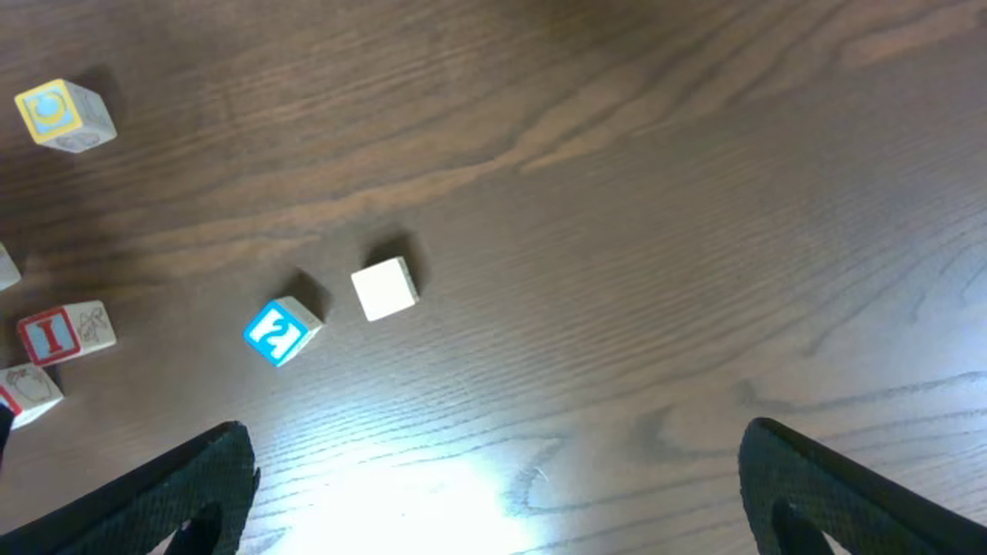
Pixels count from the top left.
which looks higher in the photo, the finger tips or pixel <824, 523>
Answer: The finger tips.
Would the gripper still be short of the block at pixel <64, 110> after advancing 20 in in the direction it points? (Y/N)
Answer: N.
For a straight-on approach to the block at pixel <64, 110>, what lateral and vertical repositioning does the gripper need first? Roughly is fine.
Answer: 10 in left and 2 in up.
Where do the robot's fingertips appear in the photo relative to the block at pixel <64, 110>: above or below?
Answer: Below.
